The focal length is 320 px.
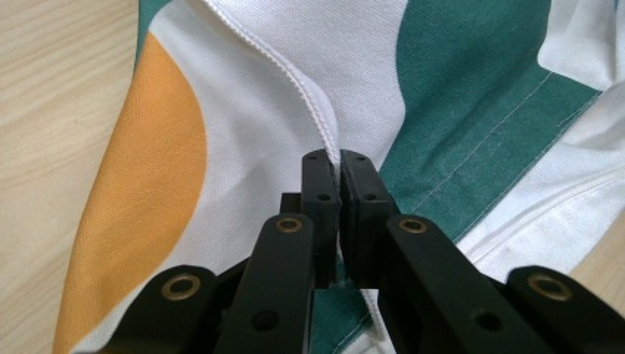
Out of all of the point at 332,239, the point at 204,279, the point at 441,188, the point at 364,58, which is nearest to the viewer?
the point at 204,279

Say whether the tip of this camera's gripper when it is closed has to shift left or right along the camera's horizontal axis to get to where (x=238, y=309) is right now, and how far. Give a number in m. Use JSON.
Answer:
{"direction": "left", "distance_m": 0.022}

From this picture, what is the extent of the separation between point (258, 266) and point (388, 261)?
0.108ft

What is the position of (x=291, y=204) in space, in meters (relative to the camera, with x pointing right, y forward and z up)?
(-0.006, 0.093, -0.008)

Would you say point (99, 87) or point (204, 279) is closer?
point (204, 279)

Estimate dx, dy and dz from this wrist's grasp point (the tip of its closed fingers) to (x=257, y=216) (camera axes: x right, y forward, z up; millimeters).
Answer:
(-36, 41, -11)

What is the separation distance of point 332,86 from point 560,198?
0.439ft

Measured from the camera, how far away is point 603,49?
0.18 meters

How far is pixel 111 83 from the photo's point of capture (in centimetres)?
16.4

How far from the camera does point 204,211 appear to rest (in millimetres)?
152

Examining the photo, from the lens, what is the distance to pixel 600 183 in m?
0.17

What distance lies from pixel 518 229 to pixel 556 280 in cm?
11.4

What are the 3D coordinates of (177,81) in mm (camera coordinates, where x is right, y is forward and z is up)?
(-59, 140, 42)

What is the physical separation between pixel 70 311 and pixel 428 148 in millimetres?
167

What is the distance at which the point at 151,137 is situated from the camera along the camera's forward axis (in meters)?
0.14

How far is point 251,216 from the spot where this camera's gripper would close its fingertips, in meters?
0.06

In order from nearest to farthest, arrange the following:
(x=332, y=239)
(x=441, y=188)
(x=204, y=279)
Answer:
(x=204, y=279) → (x=332, y=239) → (x=441, y=188)

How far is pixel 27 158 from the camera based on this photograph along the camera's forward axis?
0.15 metres

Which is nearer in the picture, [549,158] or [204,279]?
[204,279]

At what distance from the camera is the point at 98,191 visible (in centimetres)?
12.8

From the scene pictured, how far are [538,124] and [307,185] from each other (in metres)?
0.15

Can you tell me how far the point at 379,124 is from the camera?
143 millimetres

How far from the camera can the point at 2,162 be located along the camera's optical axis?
14.7 cm

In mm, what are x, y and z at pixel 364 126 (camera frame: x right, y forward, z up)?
(23, 143, 23)

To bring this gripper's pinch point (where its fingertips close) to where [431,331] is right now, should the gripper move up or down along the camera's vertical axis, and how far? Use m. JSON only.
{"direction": "down", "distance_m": 0.019}

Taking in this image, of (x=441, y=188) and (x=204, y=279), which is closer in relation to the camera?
(x=204, y=279)

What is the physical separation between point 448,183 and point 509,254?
0.04 metres
